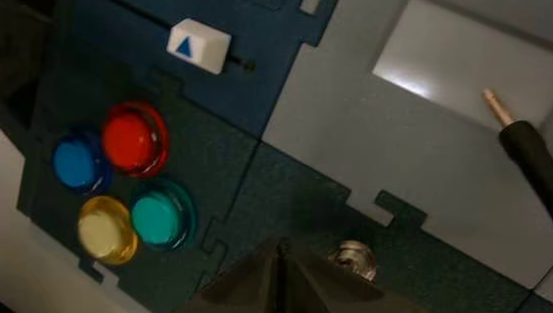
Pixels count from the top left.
the spot at (57, 138) depth beyond the spot at (298, 103) = 1.8 inches.
distance from camera to the spot at (495, 176) = 5.0 inches.
measured depth of the spot at (499, 173) = 5.0 inches.
the spot at (109, 54) depth estimate = 6.8 inches.
camera-to-loose black plug at (535, 164) distance = 4.2 inches.
distance camera to the spot at (109, 97) = 6.9 inches.
